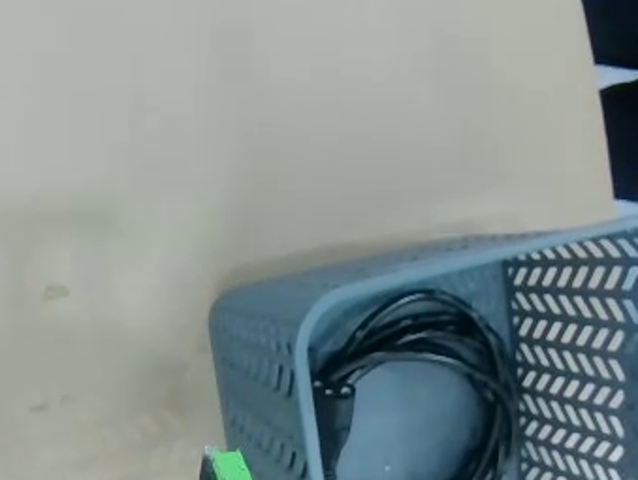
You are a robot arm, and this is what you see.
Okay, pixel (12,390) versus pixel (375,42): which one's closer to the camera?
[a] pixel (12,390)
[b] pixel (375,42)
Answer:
[a] pixel (12,390)
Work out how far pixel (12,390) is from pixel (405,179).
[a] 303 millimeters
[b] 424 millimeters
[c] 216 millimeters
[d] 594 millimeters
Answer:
[c] 216 millimeters
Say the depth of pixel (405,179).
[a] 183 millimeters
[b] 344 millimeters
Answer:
[b] 344 millimeters
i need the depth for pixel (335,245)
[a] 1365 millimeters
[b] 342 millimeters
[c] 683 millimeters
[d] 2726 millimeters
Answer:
[b] 342 millimeters
